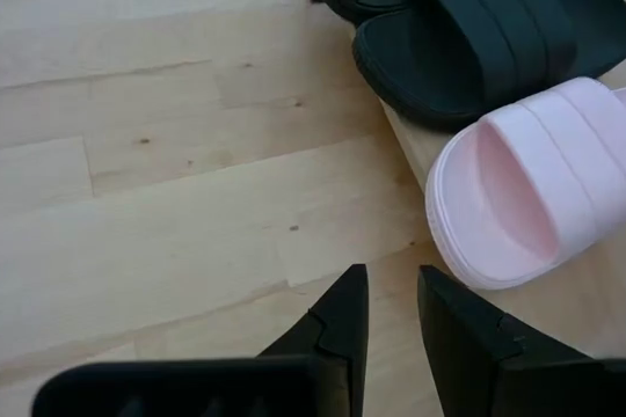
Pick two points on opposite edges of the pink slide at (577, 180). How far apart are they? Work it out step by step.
Physical span ≈ 8.7 cm
Endpoints: (529, 98), (607, 232)
Apparent span = √((607 − 529)² + (232 − 98)²) = 155 px
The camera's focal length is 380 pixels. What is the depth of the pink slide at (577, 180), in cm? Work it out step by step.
Distance from the camera = focal length × physical span ÷ apparent span = 380 × 8.7 ÷ 155 = 21.3 cm
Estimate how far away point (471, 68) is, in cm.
22.8
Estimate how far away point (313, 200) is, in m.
0.266
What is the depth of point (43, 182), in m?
0.229
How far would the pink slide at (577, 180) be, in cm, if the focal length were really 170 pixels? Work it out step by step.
Distance from the camera = focal length × physical span ÷ apparent span = 170 × 8.7 ÷ 155 = 9.5 cm
